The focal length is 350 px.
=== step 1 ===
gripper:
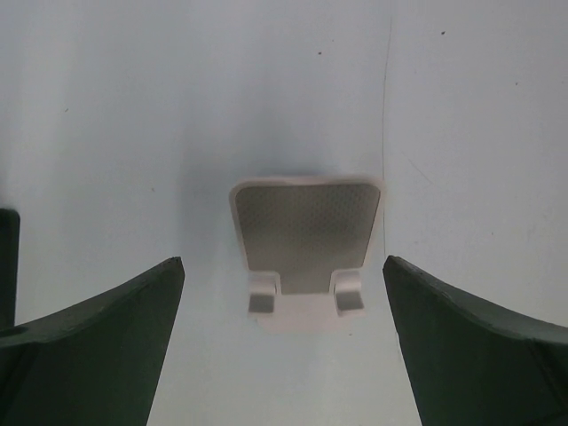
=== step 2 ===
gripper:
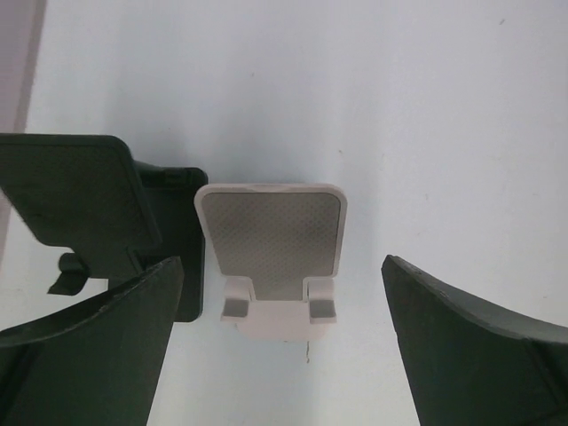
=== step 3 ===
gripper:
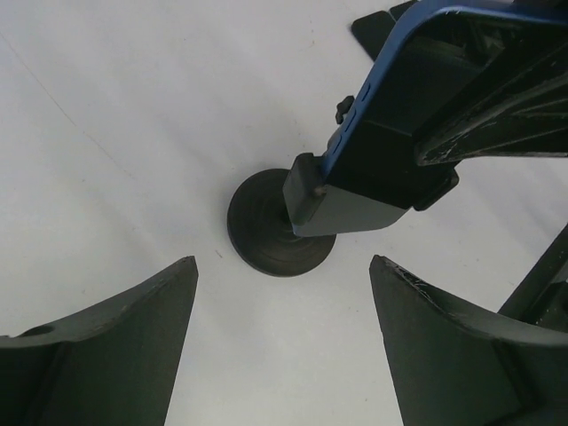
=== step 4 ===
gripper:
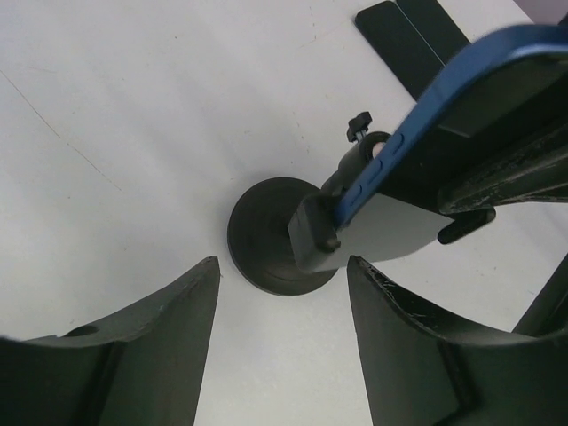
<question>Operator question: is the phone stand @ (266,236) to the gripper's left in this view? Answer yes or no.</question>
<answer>Yes</answer>
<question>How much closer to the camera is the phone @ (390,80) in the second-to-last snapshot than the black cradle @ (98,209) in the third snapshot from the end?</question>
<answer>4 cm</answer>
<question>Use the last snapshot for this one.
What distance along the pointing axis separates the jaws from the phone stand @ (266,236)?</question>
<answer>10 cm</answer>
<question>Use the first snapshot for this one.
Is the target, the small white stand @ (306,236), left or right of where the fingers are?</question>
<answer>Right</answer>
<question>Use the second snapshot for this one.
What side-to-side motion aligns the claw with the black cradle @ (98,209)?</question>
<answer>9 cm to the left</answer>
